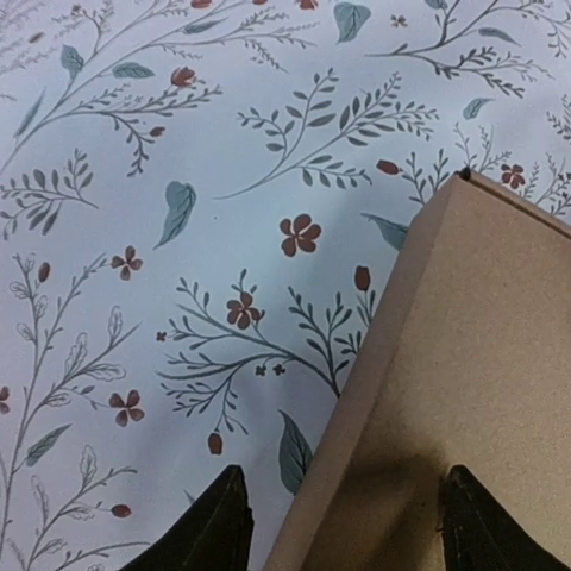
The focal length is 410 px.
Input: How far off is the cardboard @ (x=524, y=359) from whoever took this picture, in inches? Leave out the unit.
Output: 4.1
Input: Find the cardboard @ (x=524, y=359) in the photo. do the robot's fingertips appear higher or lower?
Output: lower
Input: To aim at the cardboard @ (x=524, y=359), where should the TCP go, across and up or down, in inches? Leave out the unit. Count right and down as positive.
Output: (+1.9, -0.9)
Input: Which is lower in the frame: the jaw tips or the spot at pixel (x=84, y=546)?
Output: the spot at pixel (x=84, y=546)
